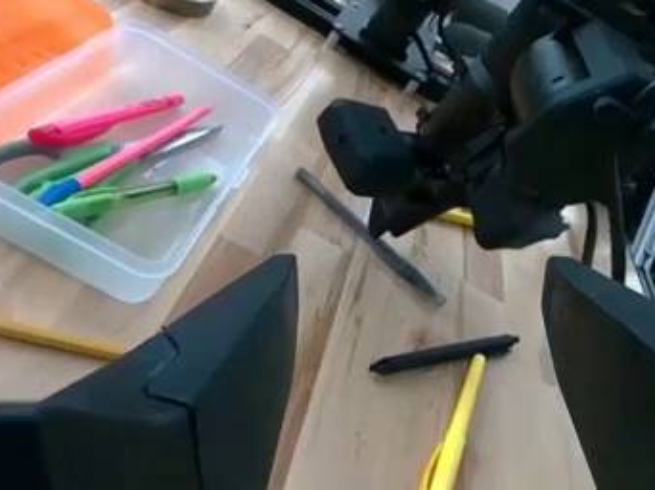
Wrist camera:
**Lateral offset, tool tip to the slim yellow marker at x=439, y=475, in centimeters? Answer in JSON. Use signs: + is right.**
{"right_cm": 2.4}

**What left-right shift would put the TCP in line with the pink pen at x=66, y=134, in centimeters? Answer in JSON. Positive means right.**
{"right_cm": -18.8}

**Work out how far the slim yellow marker at x=439, y=475 is from the camera's viewpoint. Give it in centimeters. Answer in JSON.**
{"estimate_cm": 32.8}

**how far the green pen at x=104, y=198 from gripper fingers
Give it in centimeters. Answer in JSON.**
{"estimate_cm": 27.3}

**distance from camera to the pink pen at x=66, y=134, in centimeters? Answer in JSON.**
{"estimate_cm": 35.4}

**What's the end-effector-frame vertical offset between the gripper's line and the slim yellow marker at x=439, y=475, in centimeters? Answer in JSON. Count down as positive.**
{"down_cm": 20.4}

